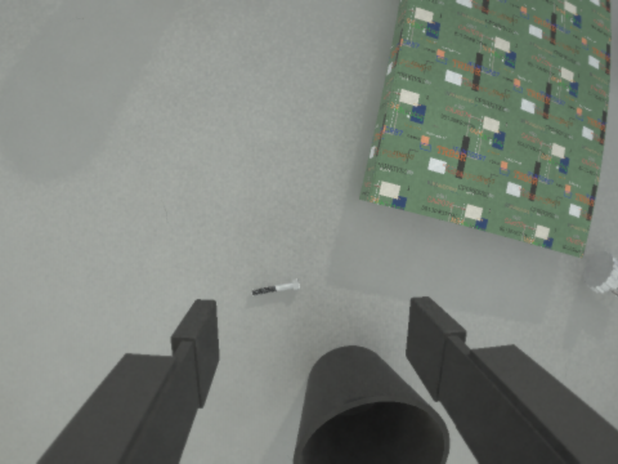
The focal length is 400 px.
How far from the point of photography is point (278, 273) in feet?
0.768

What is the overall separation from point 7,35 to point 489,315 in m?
0.384

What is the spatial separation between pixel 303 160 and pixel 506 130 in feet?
0.391

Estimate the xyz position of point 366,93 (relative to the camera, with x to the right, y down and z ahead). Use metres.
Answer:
(0.034, -0.080, 0.224)

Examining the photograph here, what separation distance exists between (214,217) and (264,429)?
14.4 cm

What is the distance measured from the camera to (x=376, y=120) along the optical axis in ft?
0.742

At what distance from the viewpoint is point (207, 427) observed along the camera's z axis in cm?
24.4

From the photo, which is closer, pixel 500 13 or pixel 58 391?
pixel 500 13

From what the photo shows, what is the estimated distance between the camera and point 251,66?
21.8cm

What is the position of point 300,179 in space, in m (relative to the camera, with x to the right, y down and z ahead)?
(-0.005, -0.030, 0.228)

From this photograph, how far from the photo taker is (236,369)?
9.44 inches

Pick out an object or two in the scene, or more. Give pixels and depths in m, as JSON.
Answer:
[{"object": "bolt", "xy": [278, 288], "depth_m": 0.230}, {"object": "book", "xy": [496, 116], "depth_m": 0.205}, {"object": "cup", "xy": [367, 423], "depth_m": 0.233}]

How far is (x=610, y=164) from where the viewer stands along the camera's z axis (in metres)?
0.240

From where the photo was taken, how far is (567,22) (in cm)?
20.1

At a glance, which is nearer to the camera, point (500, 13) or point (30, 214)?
point (500, 13)

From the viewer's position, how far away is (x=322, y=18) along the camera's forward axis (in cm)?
21.7

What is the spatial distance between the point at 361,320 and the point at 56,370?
21.4cm
